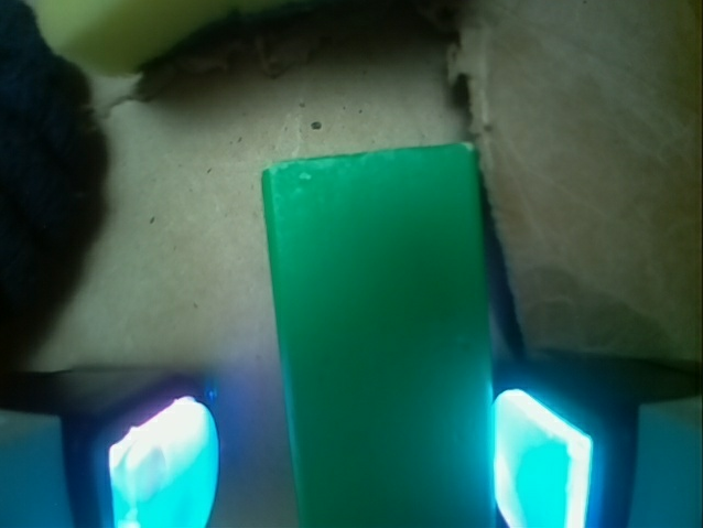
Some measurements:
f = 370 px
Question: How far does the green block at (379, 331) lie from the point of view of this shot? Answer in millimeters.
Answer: 56

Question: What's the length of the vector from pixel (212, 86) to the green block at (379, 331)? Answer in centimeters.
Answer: 5.0

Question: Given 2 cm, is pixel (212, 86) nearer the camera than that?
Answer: no

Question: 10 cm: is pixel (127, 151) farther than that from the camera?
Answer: no

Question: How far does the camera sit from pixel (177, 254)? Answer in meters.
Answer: 0.062

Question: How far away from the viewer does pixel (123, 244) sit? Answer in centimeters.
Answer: 6.2

